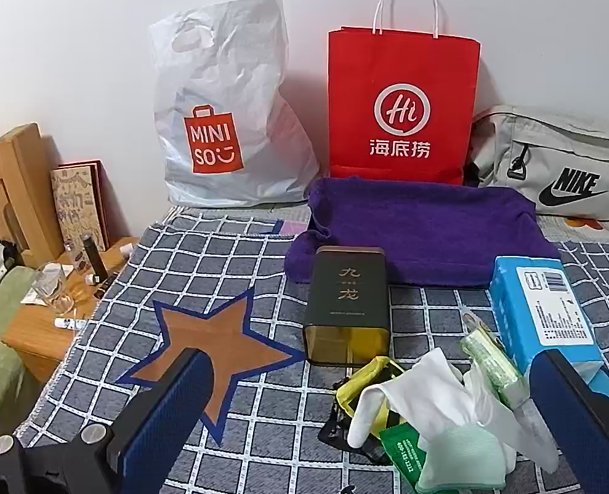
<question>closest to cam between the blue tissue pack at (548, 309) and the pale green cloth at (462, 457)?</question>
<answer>the pale green cloth</answer>
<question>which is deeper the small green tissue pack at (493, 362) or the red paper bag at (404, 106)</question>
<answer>the red paper bag</answer>
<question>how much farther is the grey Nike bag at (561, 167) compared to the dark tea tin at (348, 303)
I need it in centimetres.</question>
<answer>16.6cm</answer>
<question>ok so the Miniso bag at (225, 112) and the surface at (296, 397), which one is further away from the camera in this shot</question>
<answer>the Miniso bag at (225, 112)</answer>
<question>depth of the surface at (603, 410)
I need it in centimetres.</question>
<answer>6.2cm</answer>
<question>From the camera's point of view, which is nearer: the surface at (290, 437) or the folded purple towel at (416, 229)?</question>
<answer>the surface at (290, 437)</answer>
